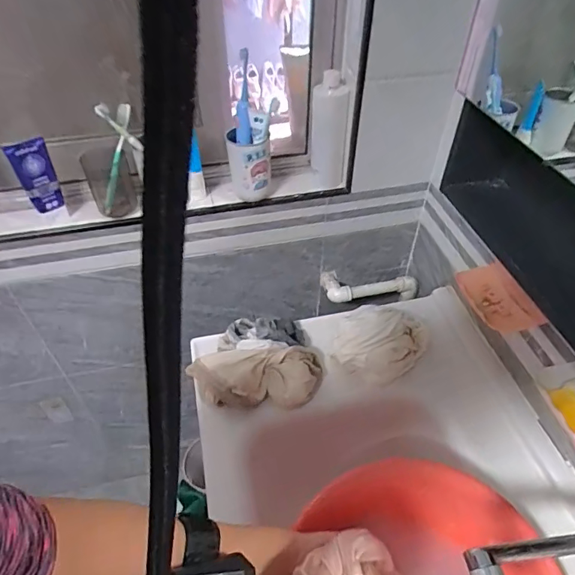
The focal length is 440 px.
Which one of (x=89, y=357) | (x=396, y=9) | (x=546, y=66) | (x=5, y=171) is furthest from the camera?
(x=546, y=66)

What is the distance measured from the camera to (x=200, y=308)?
1040 mm

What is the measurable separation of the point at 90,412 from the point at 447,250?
1.017m

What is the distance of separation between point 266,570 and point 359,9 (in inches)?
32.08

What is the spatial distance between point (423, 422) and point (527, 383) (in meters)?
0.179

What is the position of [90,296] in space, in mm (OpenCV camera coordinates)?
(-414, 20, 926)

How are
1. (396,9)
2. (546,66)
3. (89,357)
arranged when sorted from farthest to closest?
(546,66)
(89,357)
(396,9)

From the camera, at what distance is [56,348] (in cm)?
101.1

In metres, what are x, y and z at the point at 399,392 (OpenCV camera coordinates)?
(0.195, 0.183, 0.765)

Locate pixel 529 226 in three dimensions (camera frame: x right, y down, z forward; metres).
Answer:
(0.394, -0.100, 0.717)

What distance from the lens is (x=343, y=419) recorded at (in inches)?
29.84

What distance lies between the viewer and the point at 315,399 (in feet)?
2.481

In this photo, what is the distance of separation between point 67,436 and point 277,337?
840 millimetres

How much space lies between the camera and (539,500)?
1.997 feet

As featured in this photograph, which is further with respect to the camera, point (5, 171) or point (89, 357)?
point (89, 357)

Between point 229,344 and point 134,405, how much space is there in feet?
1.966

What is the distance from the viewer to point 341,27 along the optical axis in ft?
2.481

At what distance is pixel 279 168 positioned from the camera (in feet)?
3.158

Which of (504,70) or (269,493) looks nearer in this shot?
(269,493)

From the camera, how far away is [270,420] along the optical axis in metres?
0.738

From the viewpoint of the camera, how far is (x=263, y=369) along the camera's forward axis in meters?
0.713

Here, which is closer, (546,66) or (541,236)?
(541,236)

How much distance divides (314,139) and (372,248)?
28.4 centimetres
